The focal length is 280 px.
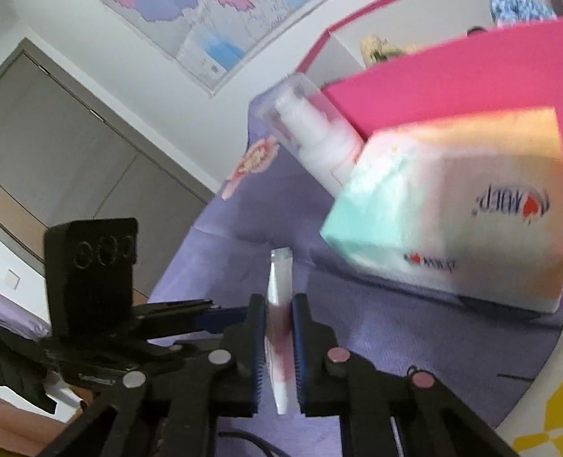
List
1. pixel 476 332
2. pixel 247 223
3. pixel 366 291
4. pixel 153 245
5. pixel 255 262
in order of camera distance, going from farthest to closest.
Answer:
1. pixel 153 245
2. pixel 247 223
3. pixel 255 262
4. pixel 366 291
5. pixel 476 332

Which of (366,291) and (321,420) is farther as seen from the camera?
(366,291)

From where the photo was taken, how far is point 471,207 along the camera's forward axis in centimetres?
8.6

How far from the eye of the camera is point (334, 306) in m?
0.178

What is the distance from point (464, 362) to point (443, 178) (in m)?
0.085

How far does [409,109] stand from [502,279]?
109 mm

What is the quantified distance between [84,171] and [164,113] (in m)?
0.553

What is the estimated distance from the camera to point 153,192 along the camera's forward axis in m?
1.359

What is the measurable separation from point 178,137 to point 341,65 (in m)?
1.113

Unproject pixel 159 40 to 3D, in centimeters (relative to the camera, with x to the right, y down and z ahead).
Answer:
(-33.5, -52.5, 58.4)

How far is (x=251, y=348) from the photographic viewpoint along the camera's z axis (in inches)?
3.15

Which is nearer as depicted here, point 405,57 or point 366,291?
point 405,57

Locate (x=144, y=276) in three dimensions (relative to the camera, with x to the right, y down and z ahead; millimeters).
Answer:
(-733, 255, 1346)

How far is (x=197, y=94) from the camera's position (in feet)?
2.550

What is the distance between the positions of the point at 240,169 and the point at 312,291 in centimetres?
37.4

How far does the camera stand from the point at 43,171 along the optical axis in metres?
1.000

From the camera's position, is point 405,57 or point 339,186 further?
point 339,186

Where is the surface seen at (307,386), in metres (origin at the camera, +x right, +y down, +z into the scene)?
(0.007, 0.042, 0.065)

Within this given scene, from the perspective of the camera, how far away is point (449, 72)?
0.103 m

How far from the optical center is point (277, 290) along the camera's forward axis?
11.4 cm

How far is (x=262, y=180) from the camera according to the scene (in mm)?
407

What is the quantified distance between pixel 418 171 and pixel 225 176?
4.306 feet

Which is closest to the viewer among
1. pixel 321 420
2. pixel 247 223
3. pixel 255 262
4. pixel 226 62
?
pixel 321 420
